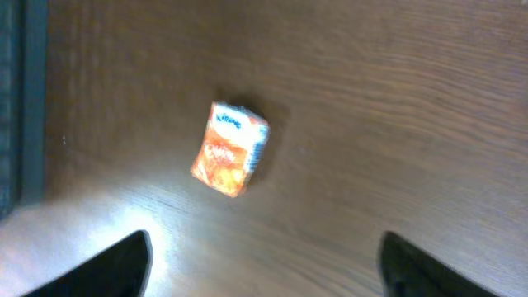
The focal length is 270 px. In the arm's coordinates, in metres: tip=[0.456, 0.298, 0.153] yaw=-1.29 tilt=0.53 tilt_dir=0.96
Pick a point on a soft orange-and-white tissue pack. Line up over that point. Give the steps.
Soft orange-and-white tissue pack: at (237, 131)
Going straight down, the gripper lands at: (322, 183)
Offset right in the picture ≈ -0.069 m
Offset up in the picture ≈ 0.046 m
Picture right, in the arm's axes = (cos(yaw), sin(yaw)) = (cos(-1.29), sin(-1.29)) = (0.277, -0.961)
Picture up, in the arm's axes = (-sin(yaw), cos(yaw)) = (0.961, 0.277)
Move = offset right * picture right + offset up * picture up = -0.069 * (0.277, -0.961) + 0.046 * (0.961, 0.277) = (0.025, 0.079) m
New position = tip + move = (0.456, 0.298) + (0.025, 0.079) = (0.481, 0.377) m
Length of the move = sqrt(0.025^2 + 0.079^2) = 0.083 m
Lined up before the move (within 0.02 m)? 0.083 >= 0.02, so no
